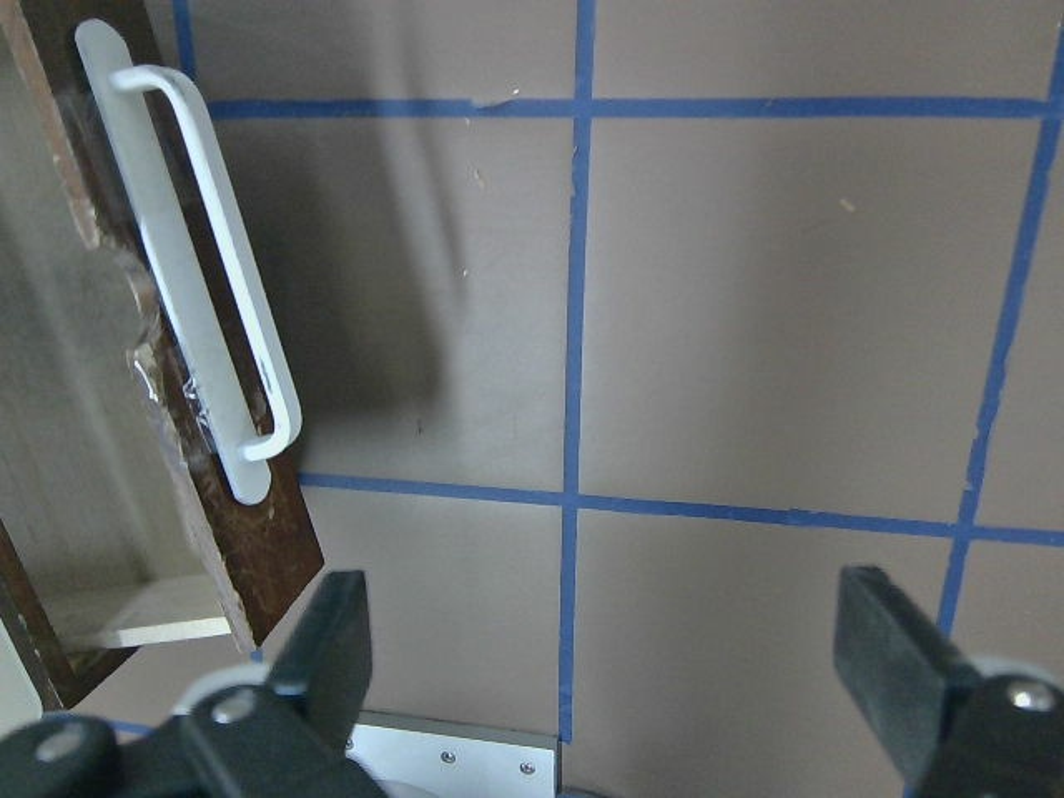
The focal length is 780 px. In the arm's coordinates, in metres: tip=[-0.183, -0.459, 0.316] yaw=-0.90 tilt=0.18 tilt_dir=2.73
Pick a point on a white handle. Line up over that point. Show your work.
White handle: pixel (117, 82)
Spot straight below the gripper: (658, 311)
Gap right in the picture ≈ -0.209 m
Gap up in the picture ≈ 0.118 m
Picture right, in the arm's axes = (cos(yaw), sin(yaw)) = (cos(-0.90), sin(-0.90)) = (0.622, -0.783)
Picture up, in the arm's axes = (-sin(yaw), cos(yaw)) = (0.783, 0.622)
Move = gap right × picture right + gap up × picture up = -0.209 × (0.622, -0.783) + 0.118 × (0.783, 0.622) = (-0.038, 0.237) m
Target = tip + move = (-0.183, -0.459) + (-0.038, 0.237) = (-0.221, -0.222) m
Distance to move = √((-0.038)² + 0.237²) = 0.240 m
Lined up before moving (within 0.02 m)? 0.240 ≥ 0.02, so no
